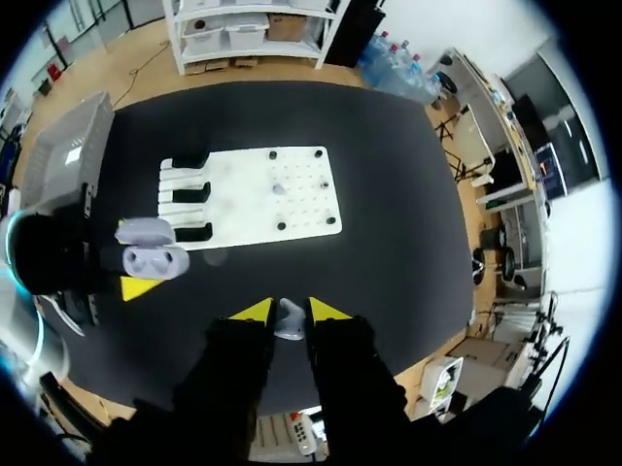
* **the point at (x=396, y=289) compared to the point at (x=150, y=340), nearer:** the point at (x=150, y=340)
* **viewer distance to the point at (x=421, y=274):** 36.1 centimeters
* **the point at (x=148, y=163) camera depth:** 28.8 centimeters
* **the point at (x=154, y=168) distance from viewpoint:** 28.9 centimeters
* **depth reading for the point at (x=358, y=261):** 33.6 centimeters
